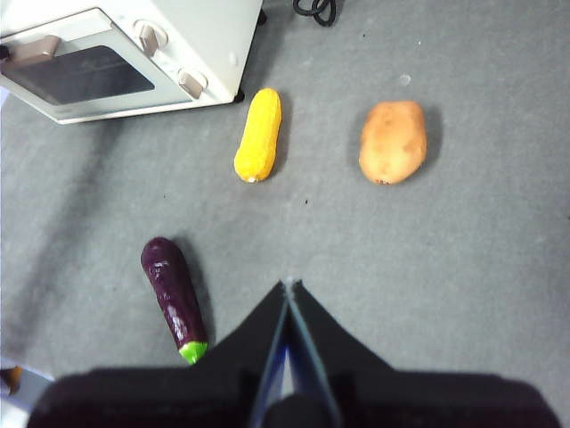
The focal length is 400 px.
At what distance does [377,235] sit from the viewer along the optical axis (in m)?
0.407

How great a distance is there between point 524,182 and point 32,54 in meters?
0.547

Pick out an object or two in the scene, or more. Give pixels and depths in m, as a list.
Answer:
- oven (126, 53): 0.477 m
- corn cob (259, 134): 0.475 m
- table (463, 268): 0.361 m
- potato (392, 142): 0.378 m
- eggplant (174, 299): 0.437 m

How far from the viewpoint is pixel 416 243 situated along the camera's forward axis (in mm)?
387

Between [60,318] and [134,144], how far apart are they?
27.0 centimetres

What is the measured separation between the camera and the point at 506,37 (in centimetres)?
43.4

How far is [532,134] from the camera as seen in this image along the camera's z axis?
38.3 cm

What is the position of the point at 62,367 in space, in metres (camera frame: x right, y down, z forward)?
(-0.288, 0.195, 0.506)

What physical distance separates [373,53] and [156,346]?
436 millimetres

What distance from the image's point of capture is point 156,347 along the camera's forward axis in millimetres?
460

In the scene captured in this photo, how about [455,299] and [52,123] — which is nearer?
[455,299]

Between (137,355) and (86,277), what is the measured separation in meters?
0.152

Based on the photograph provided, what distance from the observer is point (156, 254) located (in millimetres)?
462

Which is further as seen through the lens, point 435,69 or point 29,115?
point 29,115

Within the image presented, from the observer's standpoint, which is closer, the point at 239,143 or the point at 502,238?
the point at 502,238

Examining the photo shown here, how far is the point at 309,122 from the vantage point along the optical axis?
0.499 meters

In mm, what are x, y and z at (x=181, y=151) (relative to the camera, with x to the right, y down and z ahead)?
(-159, -88, 574)

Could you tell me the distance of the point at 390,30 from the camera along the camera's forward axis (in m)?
0.505
